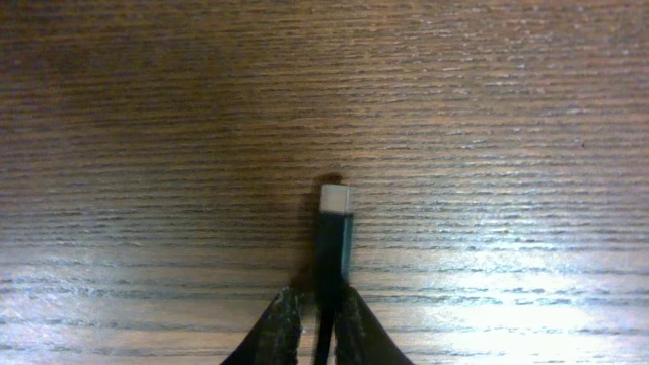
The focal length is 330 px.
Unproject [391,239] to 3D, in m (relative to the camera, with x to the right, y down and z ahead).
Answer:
(0.020, 0.016, 0.093)

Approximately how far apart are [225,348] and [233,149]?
0.063m

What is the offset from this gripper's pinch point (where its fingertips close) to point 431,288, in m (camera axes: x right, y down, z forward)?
(0.032, -0.004, 0.001)

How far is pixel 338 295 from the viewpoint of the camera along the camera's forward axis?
0.090 metres

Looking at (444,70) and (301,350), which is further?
(301,350)

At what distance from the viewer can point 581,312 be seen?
0.098m

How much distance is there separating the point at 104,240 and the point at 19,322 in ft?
0.134

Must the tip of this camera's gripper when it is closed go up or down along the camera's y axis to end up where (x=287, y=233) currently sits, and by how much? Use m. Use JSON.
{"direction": "up", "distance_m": 0.020}

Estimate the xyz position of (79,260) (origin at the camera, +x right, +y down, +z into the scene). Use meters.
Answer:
(-0.071, 0.023, 0.095)

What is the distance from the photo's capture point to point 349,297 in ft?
0.279

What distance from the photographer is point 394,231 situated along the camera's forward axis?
0.302 feet

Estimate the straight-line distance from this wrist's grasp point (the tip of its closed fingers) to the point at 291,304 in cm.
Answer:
1.1

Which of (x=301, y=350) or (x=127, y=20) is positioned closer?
(x=127, y=20)

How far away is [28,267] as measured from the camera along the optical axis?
96 millimetres

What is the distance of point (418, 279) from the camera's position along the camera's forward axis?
9.6 cm

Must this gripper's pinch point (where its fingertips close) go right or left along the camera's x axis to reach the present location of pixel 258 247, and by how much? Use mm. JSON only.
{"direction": "left", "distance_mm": 18}

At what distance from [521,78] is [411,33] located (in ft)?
0.098

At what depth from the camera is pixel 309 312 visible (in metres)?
0.099

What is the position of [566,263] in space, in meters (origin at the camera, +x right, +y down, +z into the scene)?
(0.071, 0.023, 0.094)

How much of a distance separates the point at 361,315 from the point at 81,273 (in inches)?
3.27

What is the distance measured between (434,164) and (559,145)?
33 millimetres

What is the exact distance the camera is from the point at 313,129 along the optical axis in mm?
86

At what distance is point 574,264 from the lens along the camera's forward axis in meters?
0.094

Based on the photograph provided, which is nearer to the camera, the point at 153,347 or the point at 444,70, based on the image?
the point at 444,70

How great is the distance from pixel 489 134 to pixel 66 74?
0.358ft
